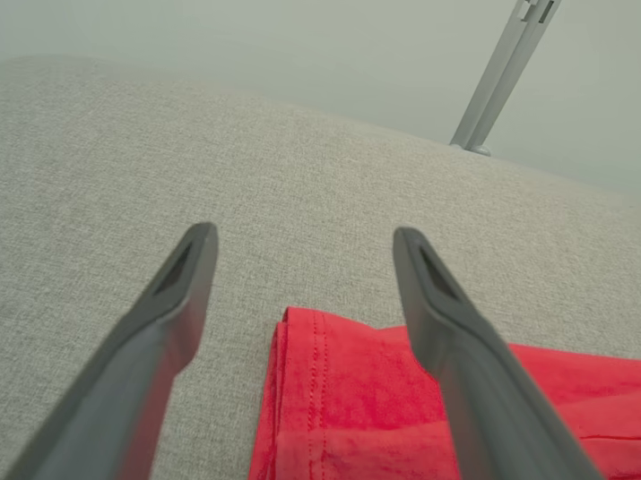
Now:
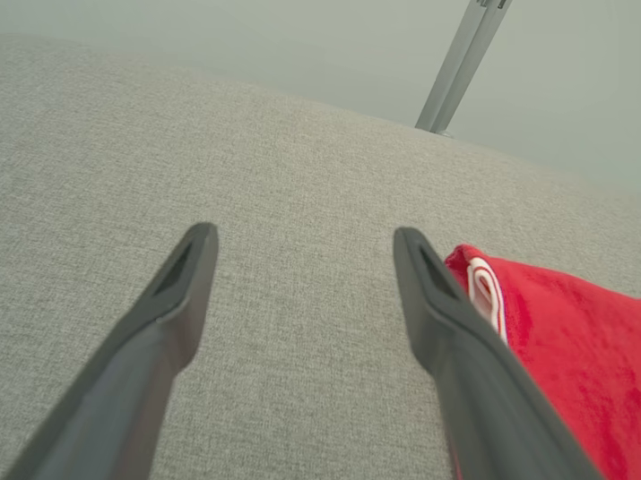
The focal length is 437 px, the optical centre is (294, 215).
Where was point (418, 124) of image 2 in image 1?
[453, 140]
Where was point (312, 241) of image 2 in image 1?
[367, 274]
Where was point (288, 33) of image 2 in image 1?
[324, 49]
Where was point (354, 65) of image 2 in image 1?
[390, 81]
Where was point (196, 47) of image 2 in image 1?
[232, 64]
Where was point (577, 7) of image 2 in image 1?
[622, 21]
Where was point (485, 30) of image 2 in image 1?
[525, 45]
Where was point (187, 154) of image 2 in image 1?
[238, 182]
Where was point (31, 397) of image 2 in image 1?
hidden
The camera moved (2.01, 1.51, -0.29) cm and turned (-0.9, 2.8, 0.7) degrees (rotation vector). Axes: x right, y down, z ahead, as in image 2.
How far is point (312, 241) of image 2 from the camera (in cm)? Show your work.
Same point in image 1: (367, 274)
Lens distortion: small
With the camera's turn undone = (367, 274) rotated by (0.9, -2.8, -0.7) degrees = (346, 266)
Disparity in x = 346 − 312 = 34 px
Pixels from centre = 346 − 294 = 52 px
Depth = (focal length × move right − pixels from centre × move ahead) / disparity = (437 × 2.01 − 52 × (-0.29)) / 34 = (878.37 − (-15.08)) / 34 = 893.45 / 34 = 26.3 cm
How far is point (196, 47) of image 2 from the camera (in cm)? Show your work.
Same point in image 1: (232, 64)
Lens distortion: small
With the camera's turn undone = (232, 64) rotated by (0.9, -2.8, -0.7) degrees = (208, 56)
Disparity in x = 208 − 196 = 12 px
Pixels from centre = 208 − 294 = -86 px
Depth = (focal length × move right − pixels from centre × move ahead) / disparity = (437 × 2.01 − (-86) × (-0.29)) / 12 = (878.37 − 24.94) / 12 = 853.43 / 12 = 71.1 cm
